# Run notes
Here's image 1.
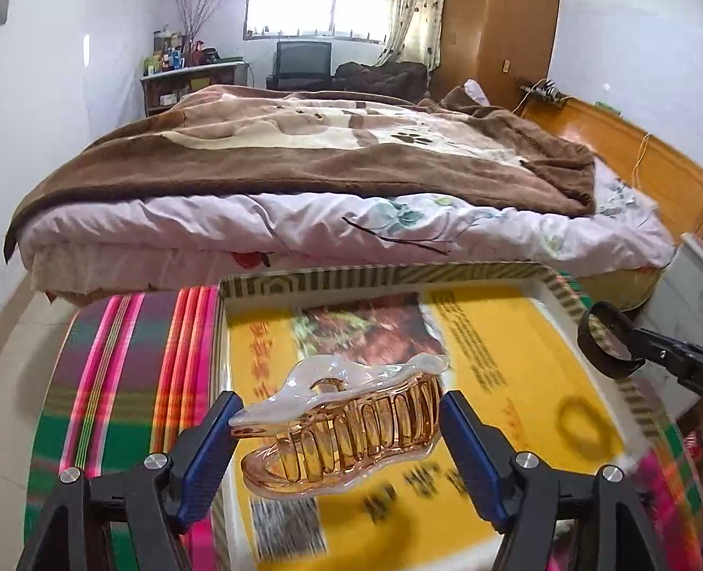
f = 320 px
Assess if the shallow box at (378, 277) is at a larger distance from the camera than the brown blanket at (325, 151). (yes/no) No.
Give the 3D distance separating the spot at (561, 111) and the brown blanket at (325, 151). Best guess: 1658 mm.
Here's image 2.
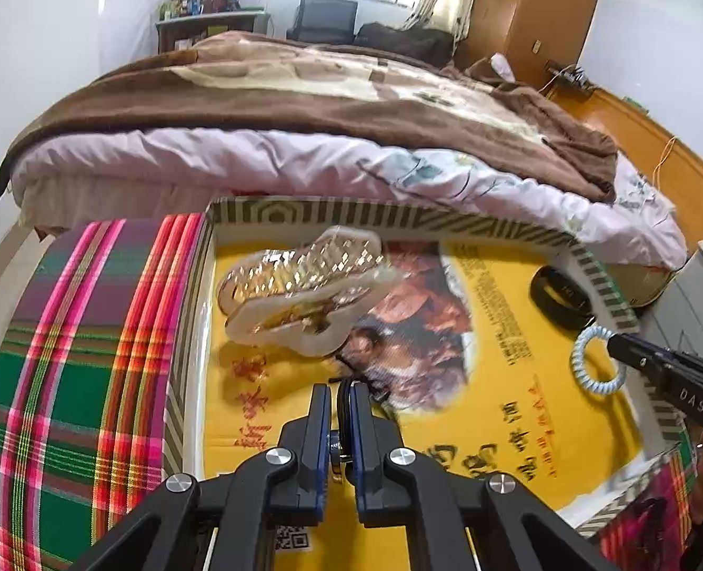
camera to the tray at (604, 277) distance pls Somewhere near 231 mm.
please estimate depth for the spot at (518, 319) Somewhere near 214 mm.
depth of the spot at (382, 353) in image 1 That's 238 mm.
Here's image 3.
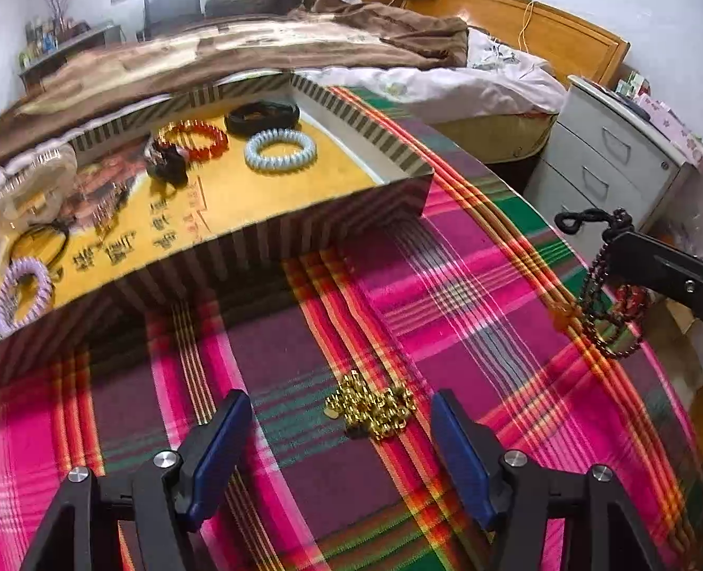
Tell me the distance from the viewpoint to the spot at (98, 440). Maybe 96 mm.
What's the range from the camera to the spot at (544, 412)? Close to 126 mm.
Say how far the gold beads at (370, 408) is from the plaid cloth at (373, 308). About 49 mm.
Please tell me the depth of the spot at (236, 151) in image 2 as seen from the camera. Looks like 435 mm.
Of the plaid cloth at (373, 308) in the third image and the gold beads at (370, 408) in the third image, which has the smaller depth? The gold beads is closest.
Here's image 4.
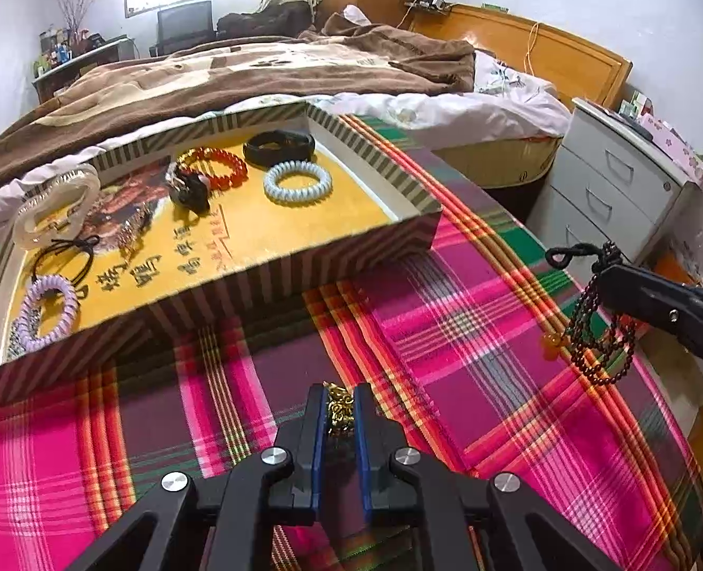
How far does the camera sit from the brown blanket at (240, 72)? That's 726 mm.
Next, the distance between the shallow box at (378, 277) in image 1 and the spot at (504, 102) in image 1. About 2100 mm, straight-line.
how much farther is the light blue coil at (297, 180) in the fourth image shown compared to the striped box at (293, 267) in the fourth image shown 95 mm more distance.
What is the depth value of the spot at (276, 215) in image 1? I'd say 507 mm.
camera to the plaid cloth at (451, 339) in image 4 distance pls 168 mm or so.
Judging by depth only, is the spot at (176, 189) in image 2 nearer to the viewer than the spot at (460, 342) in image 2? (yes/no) No.
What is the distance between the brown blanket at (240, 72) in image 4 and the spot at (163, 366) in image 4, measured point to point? My estimate is 897 mm.
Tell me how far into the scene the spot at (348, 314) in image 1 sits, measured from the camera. It's 267 mm away.
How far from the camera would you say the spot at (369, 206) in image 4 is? The camera is 238 mm from the spot at (369, 206) in image 4.
